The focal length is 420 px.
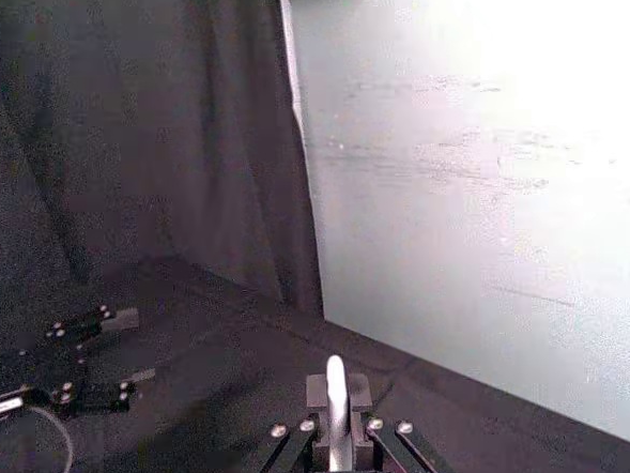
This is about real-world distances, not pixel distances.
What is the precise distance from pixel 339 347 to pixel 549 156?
1.339 feet

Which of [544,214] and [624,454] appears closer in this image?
[624,454]

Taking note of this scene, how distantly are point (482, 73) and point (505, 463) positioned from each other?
1.708 ft

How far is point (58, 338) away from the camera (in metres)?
0.376

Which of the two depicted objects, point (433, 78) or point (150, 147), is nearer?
point (433, 78)

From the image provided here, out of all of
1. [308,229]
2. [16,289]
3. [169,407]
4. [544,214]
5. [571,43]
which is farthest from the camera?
[308,229]

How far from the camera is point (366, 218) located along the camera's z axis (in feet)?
2.858

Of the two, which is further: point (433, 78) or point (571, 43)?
point (433, 78)

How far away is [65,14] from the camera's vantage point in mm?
657

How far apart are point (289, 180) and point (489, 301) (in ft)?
1.501

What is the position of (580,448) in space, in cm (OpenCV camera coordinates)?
(22.9, 18.4, 36.8)

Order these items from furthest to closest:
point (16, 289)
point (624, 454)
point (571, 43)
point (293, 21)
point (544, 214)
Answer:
point (293, 21) → point (16, 289) → point (544, 214) → point (571, 43) → point (624, 454)

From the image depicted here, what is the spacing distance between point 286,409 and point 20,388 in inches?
9.54

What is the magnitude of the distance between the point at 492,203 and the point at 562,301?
0.613 ft

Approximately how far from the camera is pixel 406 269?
0.846 m

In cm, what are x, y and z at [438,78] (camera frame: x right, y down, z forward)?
(19.8, -25.4, 67.4)

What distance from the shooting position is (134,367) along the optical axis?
53.7cm

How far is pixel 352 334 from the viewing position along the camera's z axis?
0.547m

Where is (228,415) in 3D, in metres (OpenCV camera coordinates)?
(-0.092, 0.190, 0.447)

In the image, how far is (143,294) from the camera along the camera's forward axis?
72.5cm

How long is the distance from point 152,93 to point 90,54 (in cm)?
11.5

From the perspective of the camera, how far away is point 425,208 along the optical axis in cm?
77.1

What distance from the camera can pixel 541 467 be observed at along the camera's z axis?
0.359 m
